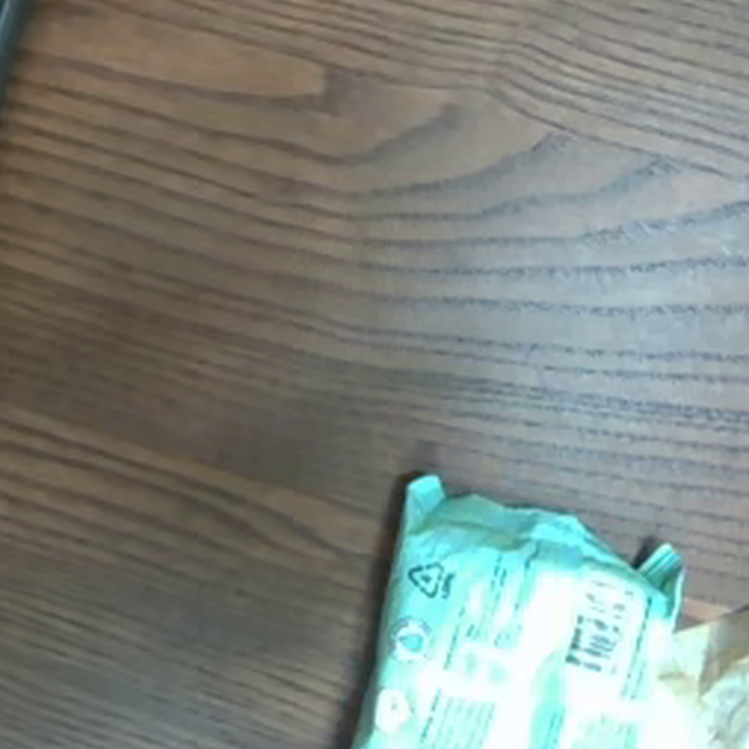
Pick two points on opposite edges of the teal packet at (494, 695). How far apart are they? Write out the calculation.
Actual span ≈ 7.1 cm
Opposite edges: (377, 667), (639, 730)
Span in pixels = √((639 - 377)² + (730 - 667)²) = 269 px
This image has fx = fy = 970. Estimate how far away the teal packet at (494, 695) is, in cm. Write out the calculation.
Distance from the camera = focal length · actual span / span in pixels = 970 · 7.1 / 269 = 25.6 cm
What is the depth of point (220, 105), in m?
0.28
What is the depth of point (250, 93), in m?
0.28
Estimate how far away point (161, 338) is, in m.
0.29
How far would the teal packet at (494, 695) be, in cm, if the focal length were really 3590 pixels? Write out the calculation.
Distance from the camera = focal length · actual span / span in pixels = 3590 · 7.1 / 269 = 94.8 cm
